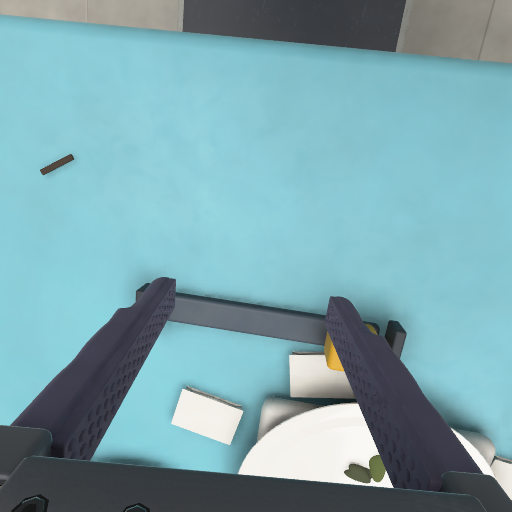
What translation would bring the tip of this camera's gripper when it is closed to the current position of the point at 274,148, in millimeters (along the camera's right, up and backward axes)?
(22, 137, -160)

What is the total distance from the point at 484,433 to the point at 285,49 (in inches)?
19.63

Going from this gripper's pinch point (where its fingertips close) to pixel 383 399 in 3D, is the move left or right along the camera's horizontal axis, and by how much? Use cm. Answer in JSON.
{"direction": "right", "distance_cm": 4.1}

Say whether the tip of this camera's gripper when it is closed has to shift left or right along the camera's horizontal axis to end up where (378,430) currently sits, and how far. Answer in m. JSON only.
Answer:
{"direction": "right", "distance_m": 0.040}

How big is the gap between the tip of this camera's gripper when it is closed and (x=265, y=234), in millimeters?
191

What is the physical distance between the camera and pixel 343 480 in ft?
1.258

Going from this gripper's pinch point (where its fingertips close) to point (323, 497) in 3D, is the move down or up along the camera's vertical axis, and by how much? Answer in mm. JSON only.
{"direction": "down", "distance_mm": 16}

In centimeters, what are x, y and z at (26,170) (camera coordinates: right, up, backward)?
(-26.6, 9.9, -36.1)

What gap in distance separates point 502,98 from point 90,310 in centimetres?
50.7

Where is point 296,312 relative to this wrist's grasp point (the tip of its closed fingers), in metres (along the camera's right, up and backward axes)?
(0.049, -0.041, -0.196)

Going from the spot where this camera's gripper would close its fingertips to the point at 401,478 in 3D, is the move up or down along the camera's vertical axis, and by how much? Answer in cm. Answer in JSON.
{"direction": "down", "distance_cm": 3.4}

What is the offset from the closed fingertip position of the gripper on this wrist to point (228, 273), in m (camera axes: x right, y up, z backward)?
(-0.030, 0.004, -0.200)

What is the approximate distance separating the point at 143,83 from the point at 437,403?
49.8 centimetres

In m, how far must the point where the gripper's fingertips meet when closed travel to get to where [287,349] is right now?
0.239

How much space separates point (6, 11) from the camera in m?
1.008

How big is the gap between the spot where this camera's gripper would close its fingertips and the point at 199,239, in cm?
20.8

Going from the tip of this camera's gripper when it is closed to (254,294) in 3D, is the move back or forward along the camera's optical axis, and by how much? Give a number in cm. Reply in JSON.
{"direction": "forward", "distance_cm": 20.3}

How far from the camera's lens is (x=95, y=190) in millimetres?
358

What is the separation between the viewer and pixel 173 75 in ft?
1.048

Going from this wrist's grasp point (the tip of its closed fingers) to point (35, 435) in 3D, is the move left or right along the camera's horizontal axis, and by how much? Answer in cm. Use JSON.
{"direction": "left", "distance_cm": 4.4}
